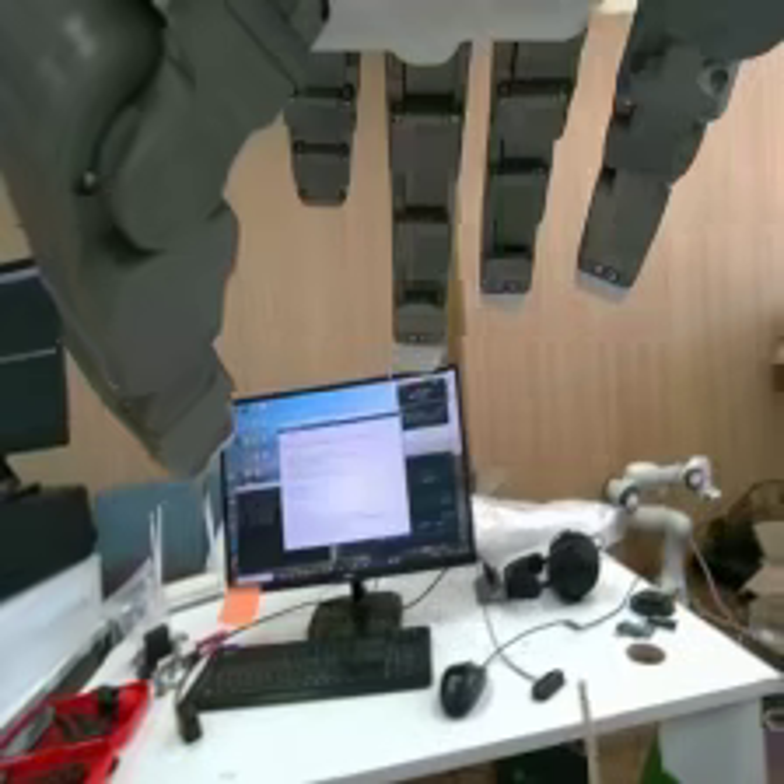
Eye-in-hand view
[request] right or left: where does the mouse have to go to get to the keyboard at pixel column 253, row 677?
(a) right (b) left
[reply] (b)
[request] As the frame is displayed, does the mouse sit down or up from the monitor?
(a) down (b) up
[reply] (a)
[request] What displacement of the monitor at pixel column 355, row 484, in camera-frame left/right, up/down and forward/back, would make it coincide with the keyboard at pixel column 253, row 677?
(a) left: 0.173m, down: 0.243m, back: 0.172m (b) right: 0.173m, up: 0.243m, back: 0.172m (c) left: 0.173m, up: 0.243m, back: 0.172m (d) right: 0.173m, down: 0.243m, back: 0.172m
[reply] (a)
